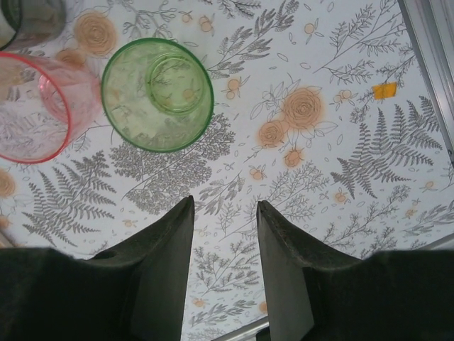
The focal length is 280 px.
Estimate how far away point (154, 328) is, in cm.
7.6
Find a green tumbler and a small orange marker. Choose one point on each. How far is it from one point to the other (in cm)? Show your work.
Green tumbler: at (157, 95), depth ≈ 29.1 cm
Small orange marker: at (386, 89), depth ≈ 29.2 cm
Offset in the image plane ≈ 24.0 cm
Depth offset = 29.2 − 29.1 = 0.1 cm
Total distance = √(offset in the image plane² + depth offset²) = √(24.0² + 0.1²) = 24.0 cm
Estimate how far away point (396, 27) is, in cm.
26.8
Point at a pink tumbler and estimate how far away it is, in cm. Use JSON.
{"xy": [36, 107], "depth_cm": 29.5}
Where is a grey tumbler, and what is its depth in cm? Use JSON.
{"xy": [32, 18], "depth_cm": 20.4}
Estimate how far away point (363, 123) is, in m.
0.31
